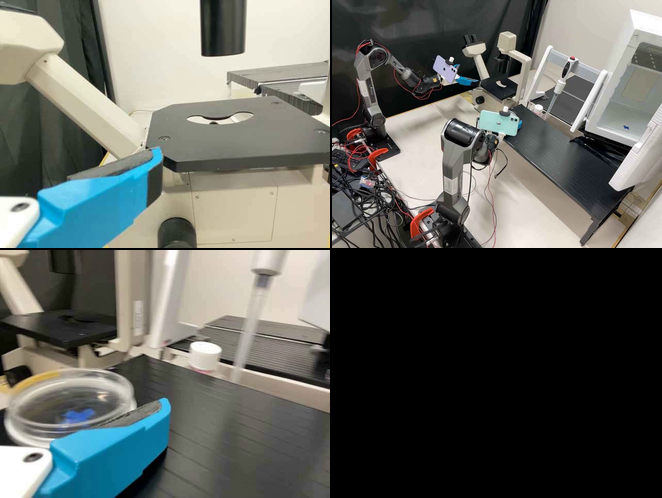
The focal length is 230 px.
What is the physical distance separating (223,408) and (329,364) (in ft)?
0.84

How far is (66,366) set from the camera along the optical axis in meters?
0.39

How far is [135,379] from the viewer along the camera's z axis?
268 mm

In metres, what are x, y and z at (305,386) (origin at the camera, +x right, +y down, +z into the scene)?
(0.181, 0.017, 0.302)

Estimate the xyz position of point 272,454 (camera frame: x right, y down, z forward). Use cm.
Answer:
(7.8, 5.9, 16.9)

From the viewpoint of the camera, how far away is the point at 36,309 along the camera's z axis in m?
0.47

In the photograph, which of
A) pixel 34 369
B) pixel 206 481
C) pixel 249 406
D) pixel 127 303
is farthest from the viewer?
pixel 34 369

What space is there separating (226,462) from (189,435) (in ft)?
0.12

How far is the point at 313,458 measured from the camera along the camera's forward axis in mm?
168

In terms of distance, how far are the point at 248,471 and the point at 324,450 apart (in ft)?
0.23

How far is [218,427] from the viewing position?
0.19m

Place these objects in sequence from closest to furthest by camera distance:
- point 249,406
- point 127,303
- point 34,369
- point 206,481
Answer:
1. point 206,481
2. point 249,406
3. point 127,303
4. point 34,369

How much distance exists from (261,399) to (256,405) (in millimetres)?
16

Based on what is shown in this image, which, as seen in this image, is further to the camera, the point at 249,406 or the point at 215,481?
the point at 249,406

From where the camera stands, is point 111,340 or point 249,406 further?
point 111,340

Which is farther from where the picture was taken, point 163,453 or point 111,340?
point 111,340

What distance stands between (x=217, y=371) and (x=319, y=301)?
0.26 metres

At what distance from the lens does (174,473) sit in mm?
148

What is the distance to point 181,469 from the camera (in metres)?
0.15

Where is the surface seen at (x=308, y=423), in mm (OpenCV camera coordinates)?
(129, 45, 210)

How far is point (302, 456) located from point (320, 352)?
1.102ft

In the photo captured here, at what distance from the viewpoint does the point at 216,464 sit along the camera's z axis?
15.7 cm

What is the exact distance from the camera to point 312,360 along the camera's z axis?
0.38 meters
